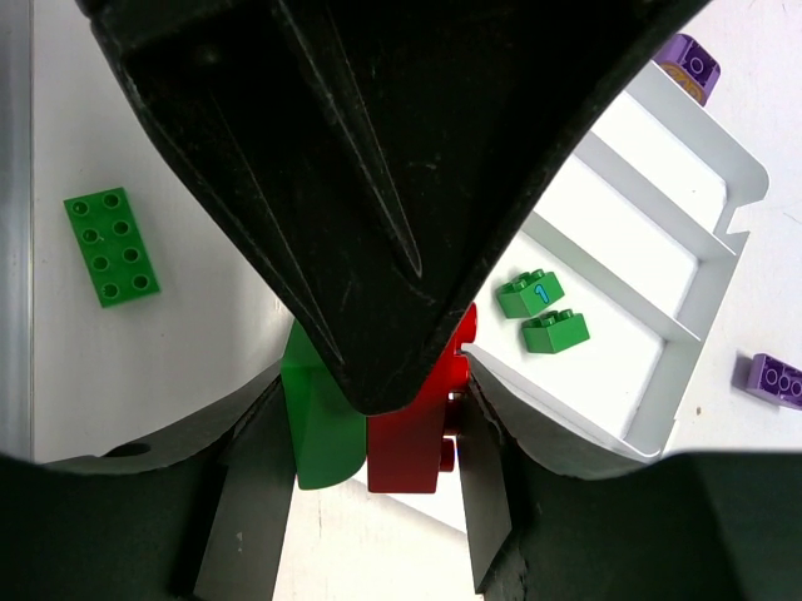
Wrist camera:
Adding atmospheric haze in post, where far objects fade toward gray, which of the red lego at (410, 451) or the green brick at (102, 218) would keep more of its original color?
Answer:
the red lego
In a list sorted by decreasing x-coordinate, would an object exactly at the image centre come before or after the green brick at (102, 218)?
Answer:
before
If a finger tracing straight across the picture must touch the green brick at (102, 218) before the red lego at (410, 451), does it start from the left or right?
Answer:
left
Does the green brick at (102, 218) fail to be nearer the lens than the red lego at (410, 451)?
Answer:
yes
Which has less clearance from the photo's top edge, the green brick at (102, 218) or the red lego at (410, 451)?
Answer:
the green brick
